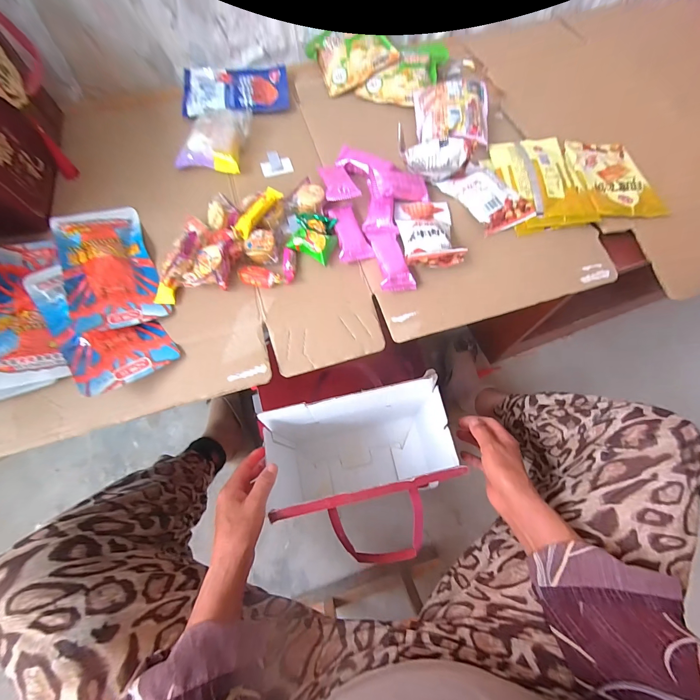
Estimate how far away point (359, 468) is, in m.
0.479
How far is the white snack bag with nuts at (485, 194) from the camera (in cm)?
45.9
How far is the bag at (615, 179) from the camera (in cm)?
48.9
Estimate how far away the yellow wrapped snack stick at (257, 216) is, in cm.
43.0
